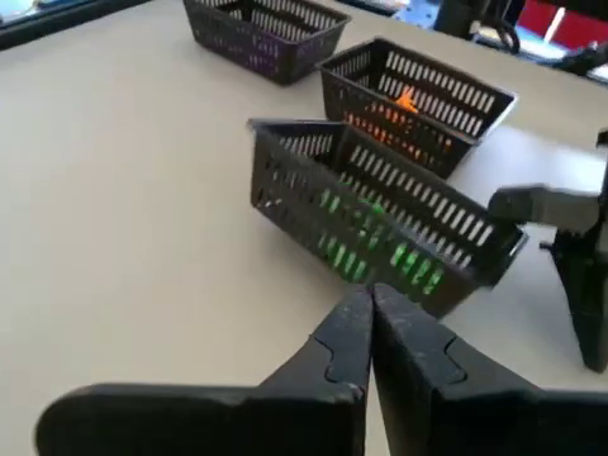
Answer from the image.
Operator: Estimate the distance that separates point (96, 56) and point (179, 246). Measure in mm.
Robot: 269mm
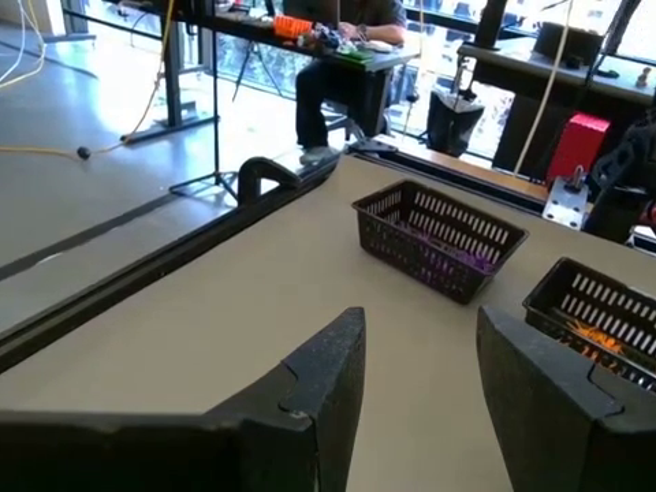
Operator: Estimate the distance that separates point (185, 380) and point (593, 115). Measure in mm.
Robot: 925mm
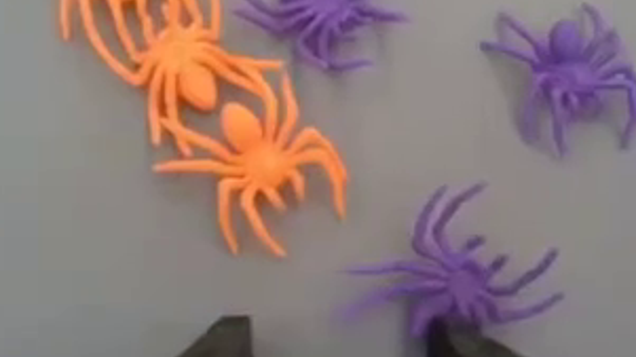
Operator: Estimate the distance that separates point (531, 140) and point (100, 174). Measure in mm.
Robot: 73mm
